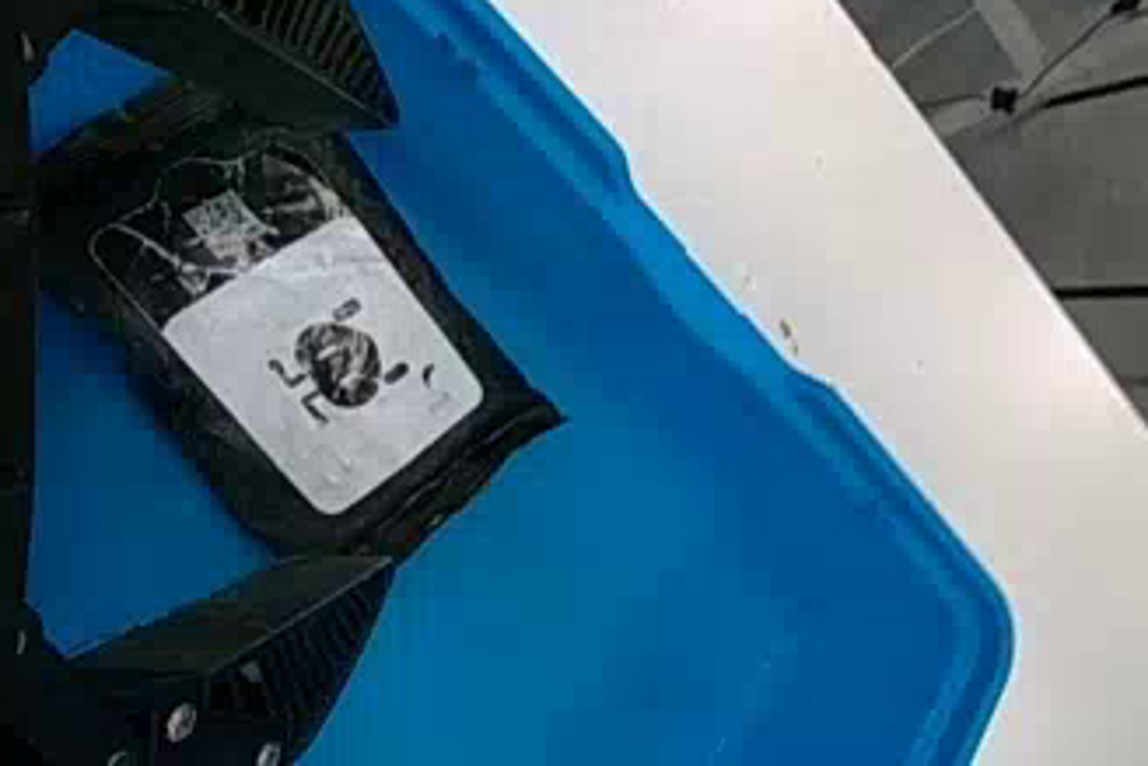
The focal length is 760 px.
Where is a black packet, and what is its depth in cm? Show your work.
Location: (348, 407)
Opposite edges: (112, 114), (447, 512)
Span in the image = sqrt((447 - 112)^2 + (512 - 114)^2) = 520 px
True span ≈ 13.4 cm
Depth = focal length * true span / span in the image = 760 * 13.4 / 520 = 19.6 cm
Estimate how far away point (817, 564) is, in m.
0.273
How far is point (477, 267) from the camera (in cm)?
24.8
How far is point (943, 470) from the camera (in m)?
0.347
